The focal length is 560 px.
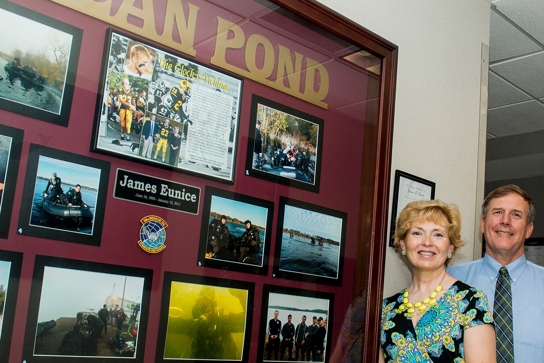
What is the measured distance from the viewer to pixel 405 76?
2189 mm

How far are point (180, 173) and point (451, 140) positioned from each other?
1391 millimetres

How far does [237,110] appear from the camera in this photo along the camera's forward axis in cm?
157

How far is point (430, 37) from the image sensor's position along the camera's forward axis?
2.35 meters

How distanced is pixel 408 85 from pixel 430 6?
0.43 metres

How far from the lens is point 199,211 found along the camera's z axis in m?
1.46

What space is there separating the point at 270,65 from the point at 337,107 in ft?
0.93

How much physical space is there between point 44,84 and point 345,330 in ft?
3.58

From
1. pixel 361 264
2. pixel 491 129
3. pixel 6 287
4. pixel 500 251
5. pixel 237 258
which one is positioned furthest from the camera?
pixel 491 129

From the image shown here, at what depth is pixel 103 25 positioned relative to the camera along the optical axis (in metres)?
1.36

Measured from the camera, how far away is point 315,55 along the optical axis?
1793 mm

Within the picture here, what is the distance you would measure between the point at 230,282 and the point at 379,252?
571mm

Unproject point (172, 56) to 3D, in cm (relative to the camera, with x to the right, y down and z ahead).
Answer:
(-25, -31, 146)

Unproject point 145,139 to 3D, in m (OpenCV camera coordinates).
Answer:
(-0.30, -0.10, 1.39)

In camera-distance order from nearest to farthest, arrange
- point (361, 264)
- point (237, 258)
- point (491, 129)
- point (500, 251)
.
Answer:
point (237, 258), point (361, 264), point (500, 251), point (491, 129)

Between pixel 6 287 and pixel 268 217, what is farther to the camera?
pixel 268 217

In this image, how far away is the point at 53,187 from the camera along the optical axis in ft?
4.09

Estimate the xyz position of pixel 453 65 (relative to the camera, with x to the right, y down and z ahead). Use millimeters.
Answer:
(799, -506, 2459)

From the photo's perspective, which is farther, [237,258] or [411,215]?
[411,215]

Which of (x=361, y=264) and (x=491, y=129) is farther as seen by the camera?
(x=491, y=129)

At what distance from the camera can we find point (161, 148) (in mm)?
1416

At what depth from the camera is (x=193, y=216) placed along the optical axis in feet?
4.75

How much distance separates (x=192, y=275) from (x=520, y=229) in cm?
139
